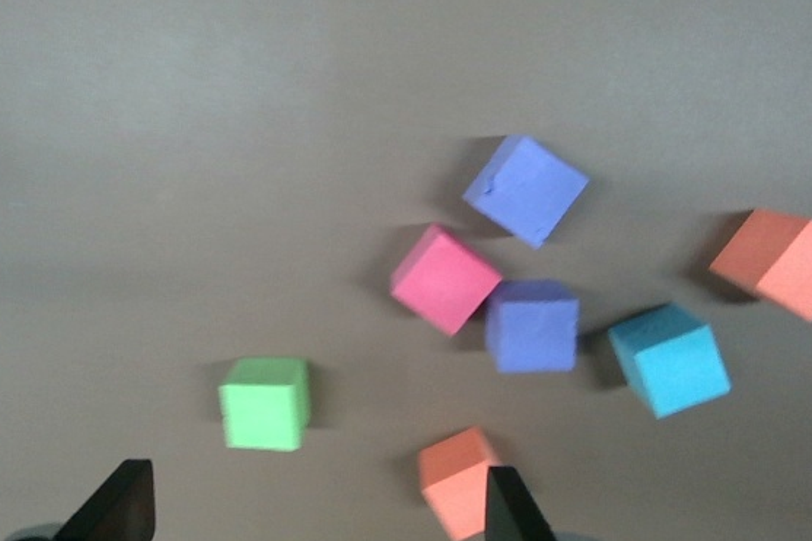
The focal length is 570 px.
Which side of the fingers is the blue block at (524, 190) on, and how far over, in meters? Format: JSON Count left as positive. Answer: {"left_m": -0.134}
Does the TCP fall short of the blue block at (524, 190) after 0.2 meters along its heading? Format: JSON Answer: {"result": true}
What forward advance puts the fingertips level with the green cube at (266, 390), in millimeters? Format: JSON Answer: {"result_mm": 303}
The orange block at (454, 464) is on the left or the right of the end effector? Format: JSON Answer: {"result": "right"}
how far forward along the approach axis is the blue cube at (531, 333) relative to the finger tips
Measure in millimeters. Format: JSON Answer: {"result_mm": 278}
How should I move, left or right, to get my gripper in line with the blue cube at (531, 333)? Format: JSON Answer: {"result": "right"}
